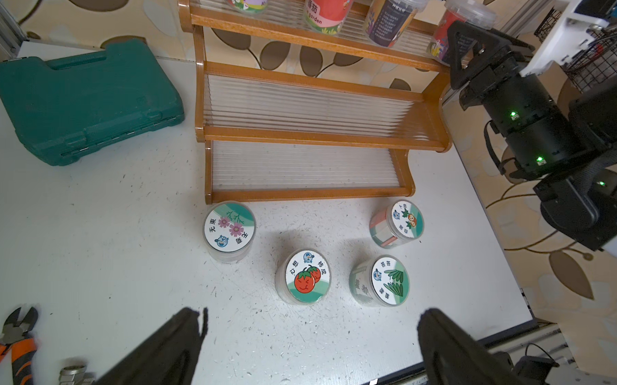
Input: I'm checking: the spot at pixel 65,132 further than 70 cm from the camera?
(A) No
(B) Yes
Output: (A) No
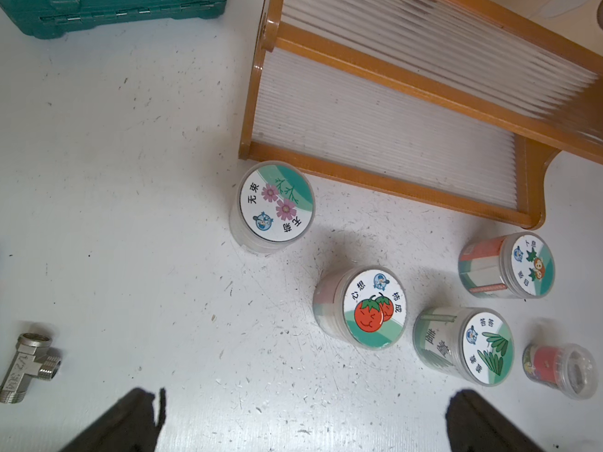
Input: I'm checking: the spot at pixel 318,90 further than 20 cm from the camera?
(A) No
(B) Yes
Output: (B) Yes
